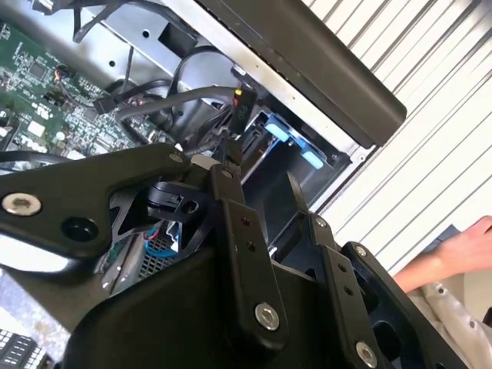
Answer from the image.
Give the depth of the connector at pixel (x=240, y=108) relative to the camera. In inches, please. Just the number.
6.1
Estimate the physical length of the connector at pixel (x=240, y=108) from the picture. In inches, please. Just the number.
0.9
